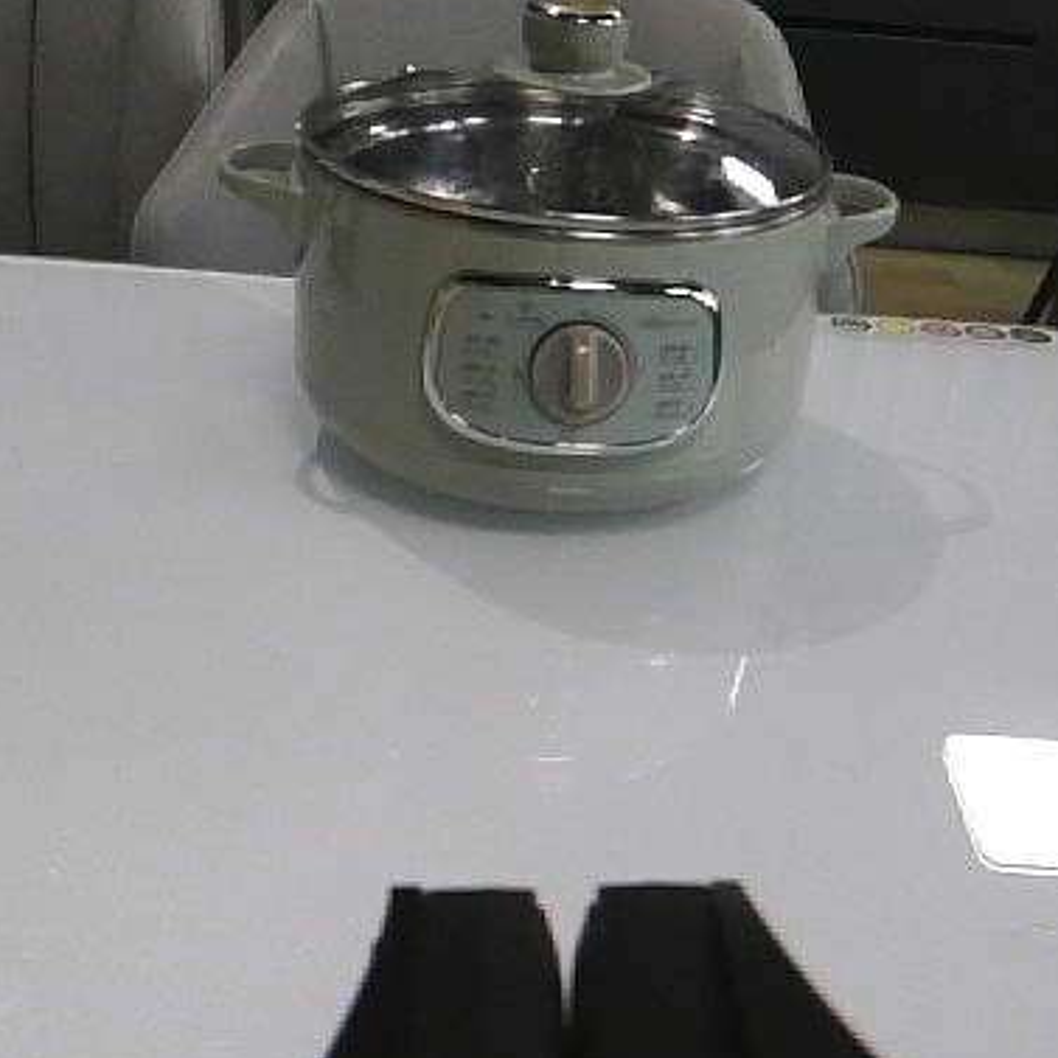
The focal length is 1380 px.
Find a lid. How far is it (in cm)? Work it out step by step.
Position in the image: (596, 144)
Opposite edges: (342, 90), (825, 194)
Apparent size = sqrt((825 - 342)**2 + (194 - 90)**2) = 494 px
Physical size ~ 23.4 cm
Distance = focal length * physical size / apparent size = 1380 * 23.4 / 494 = 65.4 cm
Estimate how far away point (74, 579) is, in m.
0.56
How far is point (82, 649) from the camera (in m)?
0.52
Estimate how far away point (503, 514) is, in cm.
62.5
